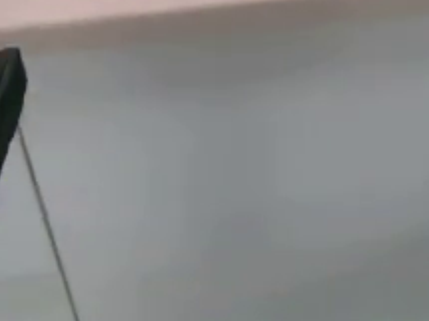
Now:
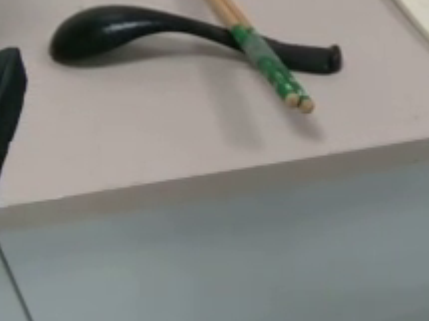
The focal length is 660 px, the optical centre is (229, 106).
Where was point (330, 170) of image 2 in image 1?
[309, 10]
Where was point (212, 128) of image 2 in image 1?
out of view
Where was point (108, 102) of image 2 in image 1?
out of view
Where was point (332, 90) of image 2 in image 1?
out of view
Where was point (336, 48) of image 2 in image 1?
out of view
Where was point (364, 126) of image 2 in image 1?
out of view
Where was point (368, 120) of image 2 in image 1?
out of view
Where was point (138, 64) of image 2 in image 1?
out of view
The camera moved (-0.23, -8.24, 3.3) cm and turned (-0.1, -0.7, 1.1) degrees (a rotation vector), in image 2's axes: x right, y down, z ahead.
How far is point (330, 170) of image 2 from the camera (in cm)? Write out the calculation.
Match in image 1: (309, 10)
Lens distortion: small
Without the rotation = (309, 10) rotated by (0.1, 0.7, -1.1) degrees = (315, 7)
Disparity in y = 7 - 170 = -163 px
Pixels from centre = 7 - 106 = -99 px
Depth = (focal length * move down - pixels from centre * move ahead) / disparity = (660 * (-8.24) - (-99) * 3.3) / (-163) = (-5438.4 - (-326.7)) / (-163) = -5111.7 / (-163) = 31.4 cm
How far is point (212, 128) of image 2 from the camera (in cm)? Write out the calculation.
Match in image 1: out of view, so can't triangulate
Depth ~ 32.5 cm
